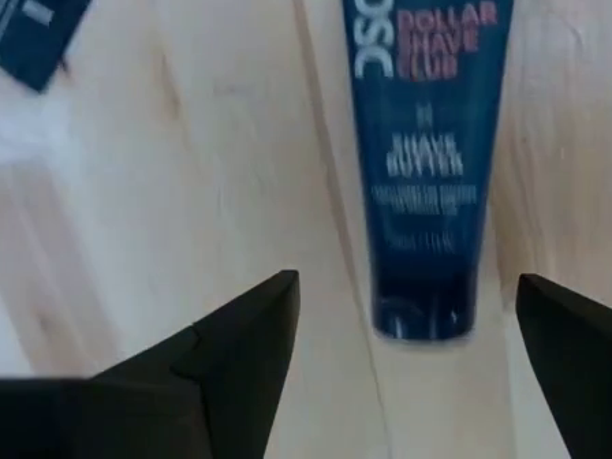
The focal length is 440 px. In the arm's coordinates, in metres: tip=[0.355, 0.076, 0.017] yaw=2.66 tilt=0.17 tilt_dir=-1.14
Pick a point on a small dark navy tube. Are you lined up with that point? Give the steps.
Small dark navy tube: pixel (428, 14)
Spot straight below the gripper: (409, 285)
Error right in the image ≈ 0.003 m
Error up in the image ≈ 0.066 m
Image right, in the arm's axes = (cos(yaw), sin(yaw)) = (cos(2.66), sin(2.66)) = (-0.886, 0.463)
Image up, in the arm's axes = (-sin(yaw), cos(yaw)) = (-0.463, -0.886)
Move = error right × image right + error up × image up = 0.003 × (-0.886, 0.463) + 0.066 × (-0.463, -0.886) = (-0.033, -0.057) m
Goal = tip + move = (0.355, 0.076) + (-0.033, -0.057) = (0.322, 0.019) m
Length of the move = √((-0.033)² + (-0.057)²) = 0.066 m
Lined up (within 0.02 m)? 0.066 ≥ 0.02, so no
